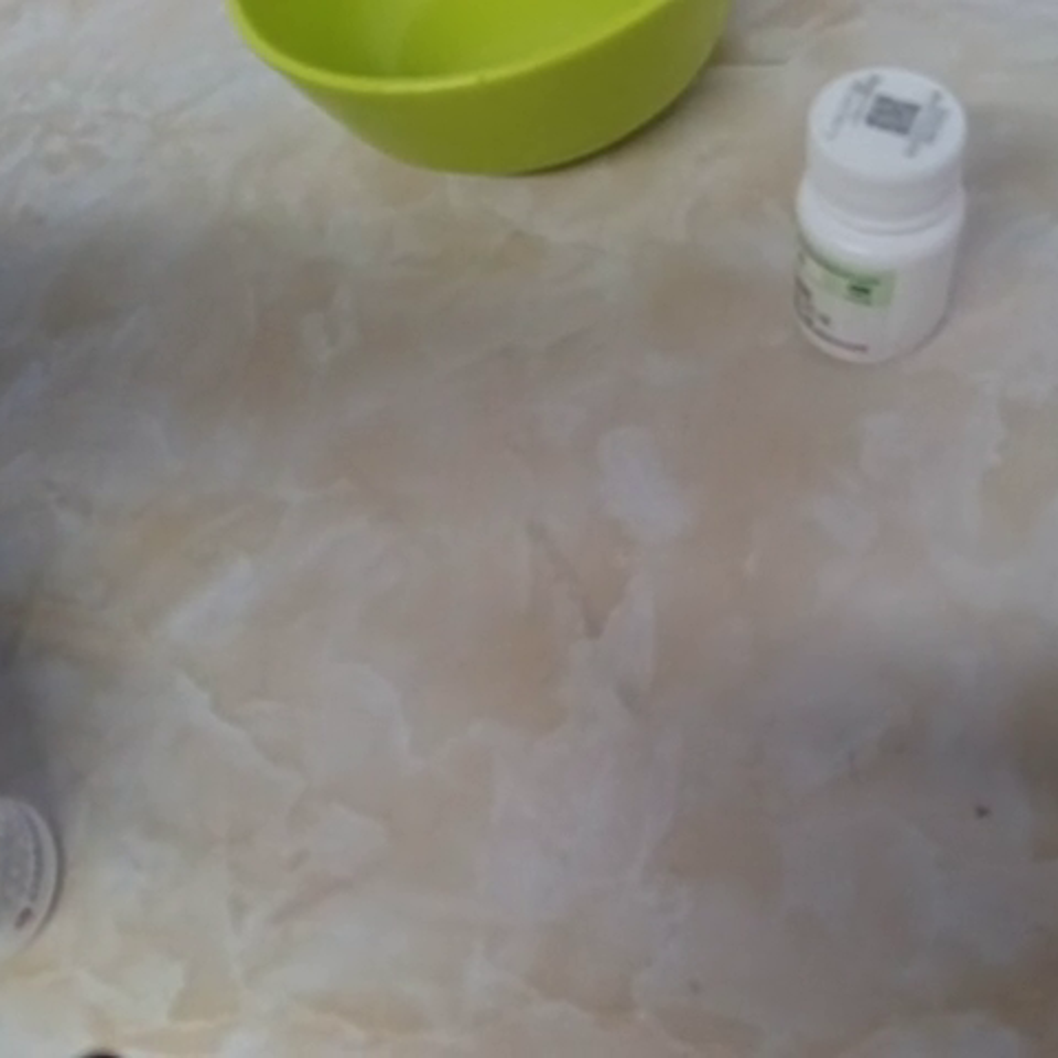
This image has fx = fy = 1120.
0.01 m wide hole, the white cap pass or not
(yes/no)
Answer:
No.
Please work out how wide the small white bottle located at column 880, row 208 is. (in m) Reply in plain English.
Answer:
Looks like 0.028 m.
